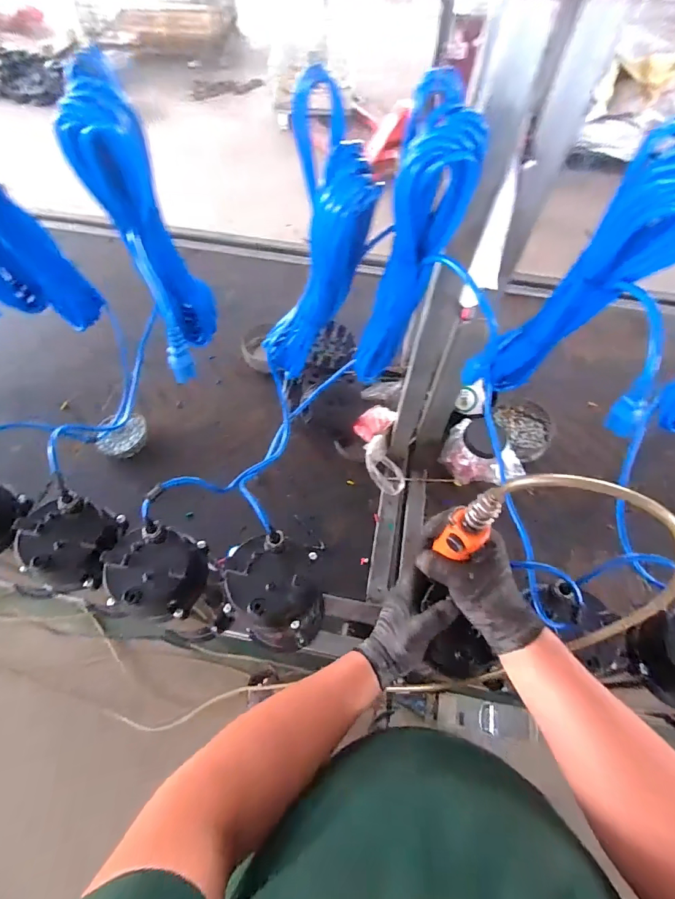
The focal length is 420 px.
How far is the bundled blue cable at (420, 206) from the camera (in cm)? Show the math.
Endpoints: (442, 67), (371, 383)
Real size ≈ 37.6 cm
Apparent size = sqrt((442 - 371)^2 + (383 - 67)^2) = 324 px
Distance = focal length * real size / apparent size = 420 * 37.6 / 324 = 48.7 cm
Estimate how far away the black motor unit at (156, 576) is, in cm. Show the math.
Endpoints: (103, 570), (210, 570)
Real size ≈ 14.3 cm
Apparent size = 210 - 103 = 107 px
Distance = focal length * real size / apparent size = 420 * 14.3 / 107 = 56.1 cm
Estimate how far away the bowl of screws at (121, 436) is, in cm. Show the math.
Endpoints: (98, 451), (145, 420)
Real size ≈ 12.7 cm
Apparent size = sqrt((145 - 98)^2 + (451 - 420)^2) = 56 px
Distance = focal length * real size / apparent size = 420 * 12.7 / 56 = 95.2 cm
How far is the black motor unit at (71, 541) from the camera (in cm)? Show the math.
Endpoints: (17, 527), (103, 566)
Real size ≈ 13.2 cm
Apparent size = sqrt((103 - 17)^2 + (566 - 527)^2) = 94 px
Distance = focal length * real size / apparent size = 420 * 13.2 / 94 = 59.0 cm
